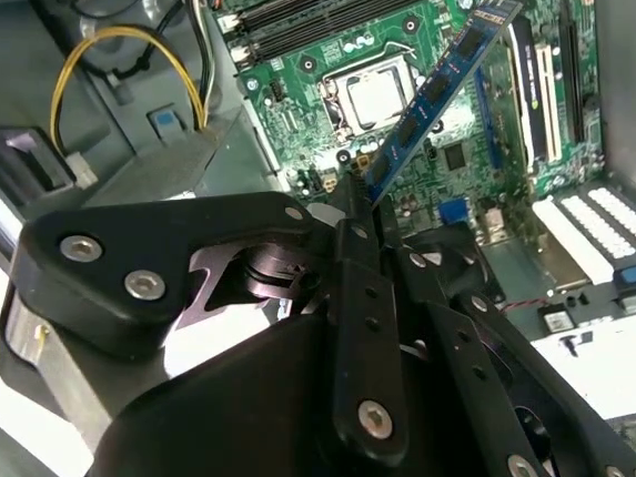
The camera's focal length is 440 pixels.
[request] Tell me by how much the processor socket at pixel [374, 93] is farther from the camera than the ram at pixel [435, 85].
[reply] 160 mm
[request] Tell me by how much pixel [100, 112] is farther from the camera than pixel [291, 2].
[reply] 46 mm
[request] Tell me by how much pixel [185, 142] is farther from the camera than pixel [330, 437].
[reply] 242 mm
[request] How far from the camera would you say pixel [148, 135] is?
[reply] 351 mm
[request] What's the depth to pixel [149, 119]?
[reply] 344 mm
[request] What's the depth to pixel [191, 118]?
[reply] 342 mm
